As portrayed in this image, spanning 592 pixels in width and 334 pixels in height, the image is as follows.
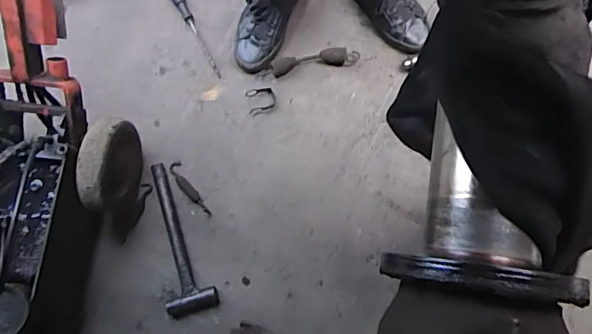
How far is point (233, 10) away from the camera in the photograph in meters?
1.013

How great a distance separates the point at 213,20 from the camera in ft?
3.333

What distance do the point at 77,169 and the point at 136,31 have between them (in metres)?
0.362

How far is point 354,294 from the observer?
92.2 centimetres

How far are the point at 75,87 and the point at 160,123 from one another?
0.181 metres

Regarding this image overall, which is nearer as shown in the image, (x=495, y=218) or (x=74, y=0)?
(x=495, y=218)

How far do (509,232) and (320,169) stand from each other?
0.615 metres

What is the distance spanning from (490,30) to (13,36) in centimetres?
73.4

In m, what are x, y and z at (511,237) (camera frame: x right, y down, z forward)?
(0.158, 0.052, 0.359)

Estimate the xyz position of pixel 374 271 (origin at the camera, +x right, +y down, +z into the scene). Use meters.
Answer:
(0.149, 0.199, 0.932)

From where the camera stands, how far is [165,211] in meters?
0.940

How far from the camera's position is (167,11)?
102.5 centimetres

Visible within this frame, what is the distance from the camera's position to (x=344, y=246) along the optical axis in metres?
0.937

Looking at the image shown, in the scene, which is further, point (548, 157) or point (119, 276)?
point (119, 276)

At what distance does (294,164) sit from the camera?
0.965 metres

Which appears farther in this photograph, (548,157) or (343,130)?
(343,130)

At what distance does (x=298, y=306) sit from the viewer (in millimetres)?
911

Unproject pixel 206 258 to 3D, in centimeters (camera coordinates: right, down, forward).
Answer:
(-17.0, 17.2, 92.6)

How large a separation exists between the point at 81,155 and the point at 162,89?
245 millimetres

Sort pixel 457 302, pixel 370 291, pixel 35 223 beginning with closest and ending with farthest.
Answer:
pixel 457 302
pixel 35 223
pixel 370 291

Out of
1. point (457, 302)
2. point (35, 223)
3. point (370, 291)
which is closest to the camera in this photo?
point (457, 302)

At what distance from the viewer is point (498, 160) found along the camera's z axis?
346 mm

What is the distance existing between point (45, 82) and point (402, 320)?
70.1cm
